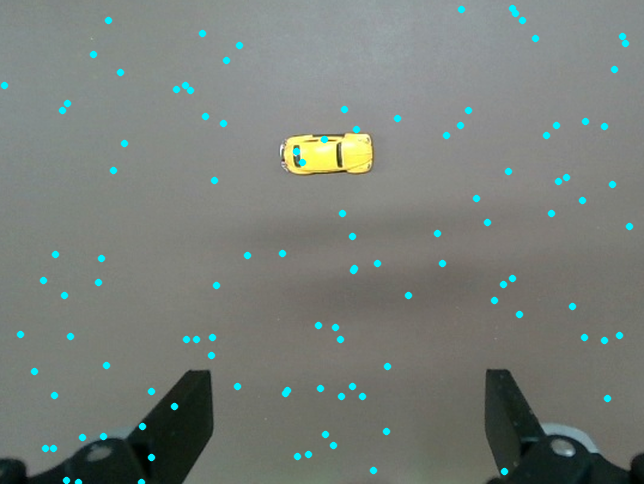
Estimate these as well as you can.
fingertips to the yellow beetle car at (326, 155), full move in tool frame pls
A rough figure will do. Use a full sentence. Seen from the gripper's frame, the fingertips reach the yellow beetle car at (326, 155) by moving 52 mm left, 83 mm up and 384 mm forward.
